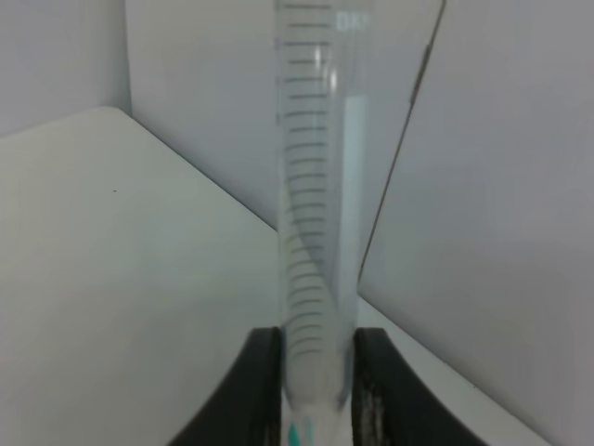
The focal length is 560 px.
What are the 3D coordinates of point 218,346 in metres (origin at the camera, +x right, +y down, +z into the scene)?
(-0.069, 0.105, 0.486)

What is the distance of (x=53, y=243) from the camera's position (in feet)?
1.814

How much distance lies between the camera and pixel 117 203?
0.608 m

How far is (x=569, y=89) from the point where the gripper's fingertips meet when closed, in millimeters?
293

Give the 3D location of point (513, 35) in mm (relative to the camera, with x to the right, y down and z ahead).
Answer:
(132, -116, 352)

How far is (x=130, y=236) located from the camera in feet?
1.889

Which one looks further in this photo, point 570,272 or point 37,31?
point 37,31

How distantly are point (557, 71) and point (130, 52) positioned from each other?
51.7cm

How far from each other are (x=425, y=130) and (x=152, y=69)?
378 mm

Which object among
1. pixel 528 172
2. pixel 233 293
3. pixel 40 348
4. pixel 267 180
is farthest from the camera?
pixel 267 180

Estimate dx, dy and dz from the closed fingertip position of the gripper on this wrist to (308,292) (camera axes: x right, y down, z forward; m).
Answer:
(0.000, -0.015, 0.002)

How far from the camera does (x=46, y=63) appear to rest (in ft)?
2.204

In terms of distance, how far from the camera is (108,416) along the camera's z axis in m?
0.095

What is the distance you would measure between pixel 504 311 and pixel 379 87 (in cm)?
20.0

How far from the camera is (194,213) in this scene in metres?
0.614

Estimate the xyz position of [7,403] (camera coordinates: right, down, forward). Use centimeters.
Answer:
(-21.9, 13.5, 42.9)

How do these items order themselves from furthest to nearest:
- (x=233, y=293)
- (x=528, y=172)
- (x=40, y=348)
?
(x=233, y=293), (x=40, y=348), (x=528, y=172)

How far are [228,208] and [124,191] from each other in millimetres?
115

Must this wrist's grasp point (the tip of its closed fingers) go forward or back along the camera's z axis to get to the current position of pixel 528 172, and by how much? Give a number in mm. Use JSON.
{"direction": "forward", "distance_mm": 263}

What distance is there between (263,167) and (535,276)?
296 mm

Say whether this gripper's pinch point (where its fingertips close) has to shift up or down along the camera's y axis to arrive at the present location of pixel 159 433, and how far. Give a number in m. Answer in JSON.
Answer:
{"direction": "down", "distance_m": 0.126}

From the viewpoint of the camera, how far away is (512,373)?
103 mm

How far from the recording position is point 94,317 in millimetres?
498

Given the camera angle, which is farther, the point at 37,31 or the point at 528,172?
the point at 37,31

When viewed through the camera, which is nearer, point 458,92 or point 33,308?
point 458,92

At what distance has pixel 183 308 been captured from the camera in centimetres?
51.7

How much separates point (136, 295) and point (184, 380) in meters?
0.106
